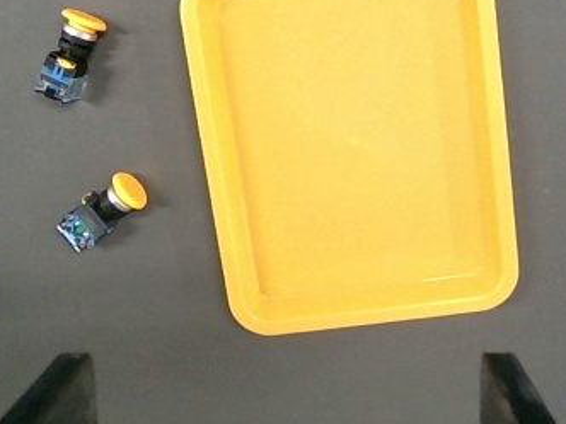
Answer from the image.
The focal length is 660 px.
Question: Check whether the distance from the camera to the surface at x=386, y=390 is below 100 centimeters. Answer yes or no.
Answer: yes

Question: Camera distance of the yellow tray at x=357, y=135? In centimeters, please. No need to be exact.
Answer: 59 centimeters

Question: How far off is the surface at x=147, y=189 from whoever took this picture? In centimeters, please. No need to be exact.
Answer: 63 centimeters

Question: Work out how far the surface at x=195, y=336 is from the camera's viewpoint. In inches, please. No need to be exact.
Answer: 26 inches

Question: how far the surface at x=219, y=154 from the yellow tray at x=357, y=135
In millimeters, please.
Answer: 125 millimeters

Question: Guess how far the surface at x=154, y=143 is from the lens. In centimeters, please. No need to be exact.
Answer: 62 centimeters

